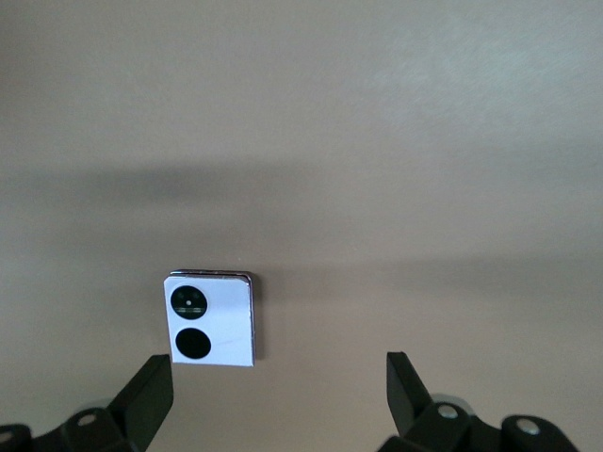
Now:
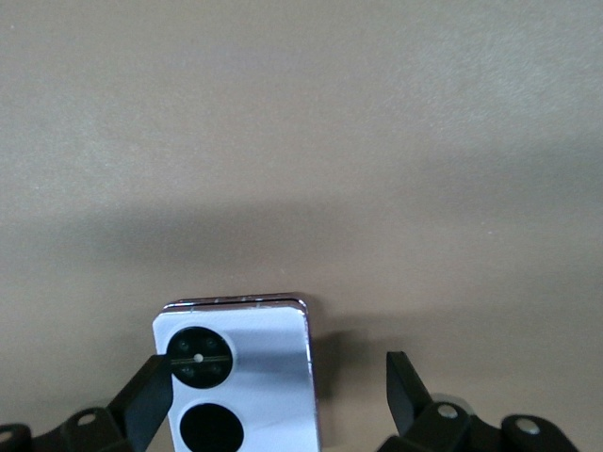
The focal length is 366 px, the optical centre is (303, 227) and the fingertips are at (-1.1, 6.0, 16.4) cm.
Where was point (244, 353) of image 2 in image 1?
[214, 302]
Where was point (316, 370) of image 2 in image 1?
[254, 313]
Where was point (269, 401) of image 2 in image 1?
[226, 330]
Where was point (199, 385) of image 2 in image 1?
[188, 317]
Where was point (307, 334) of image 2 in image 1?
[249, 296]
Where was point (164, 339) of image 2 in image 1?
[170, 291]
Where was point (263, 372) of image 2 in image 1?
[223, 313]
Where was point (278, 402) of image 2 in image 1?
[231, 330]
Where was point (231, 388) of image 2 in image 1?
[205, 320]
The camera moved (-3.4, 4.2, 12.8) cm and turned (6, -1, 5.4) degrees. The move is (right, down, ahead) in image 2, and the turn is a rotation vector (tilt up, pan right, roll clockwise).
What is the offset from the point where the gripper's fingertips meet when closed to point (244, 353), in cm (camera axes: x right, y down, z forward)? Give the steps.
Same point in image 1: (214, 302)
Lens distortion: small
With the camera's turn undone = (214, 302) rotated by (-6, 1, -5.4) degrees = (228, 351)
Parallax in x = 228 - 244 = -16 px
Pixels from centre = 228 - 303 = -75 px
Depth = (focal length * move right - pixels from centre * move ahead) / parallax = (366 * (-3.4) - (-75) * 12.8) / (-16) = (-1244.4 - (-960)) / (-16) = -284.4 / (-16) = 17.8 cm
Right of the camera = (x - centre x) * depth / focal length = (244 - 303) * 17.8 / 366 = -2.9 cm
Down from the camera = (y - centre y) * depth / focal length = (353 - 227) * 17.8 / 366 = 6.1 cm
Offset = (right, down, depth) - fingertips = (-2.9, 6.1, 17.8) - (-1.1, 6.0, 16.4) = (-1.8, 0.1, 1.4) cm
Between the fingers? maybe
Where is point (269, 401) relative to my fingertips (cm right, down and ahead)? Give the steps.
Same point in image 1: (226, 330)
Lens distortion: small
With the camera's turn undone = (226, 330) rotated by (-6, 1, -5.4) degrees = (242, 379)
Parallax in x = 242 - 269 = -27 px
Pixels from centre = 242 - 303 = -61 px
Depth = (focal length * move right - pixels from centre * move ahead) / parallax = (366 * (-3.4) - (-61) * 12.8) / (-27) = (-1244.4 - (-780.8)) / (-27) = -463.6 / (-27) = 17.2 cm
Right of the camera = (x - centre x) * depth / focal length = (269 - 303) * 17.2 / 366 = -1.6 cm
Down from the camera = (y - centre y) * depth / focal length = (401 - 227) * 17.2 / 366 = 8.2 cm
Offset = (right, down, depth) - fingertips = (-1.6, 8.2, 17.2) - (-1.1, 6.0, 16.4) = (-0.5, 2.2, 0.8) cm
Between the fingers? no
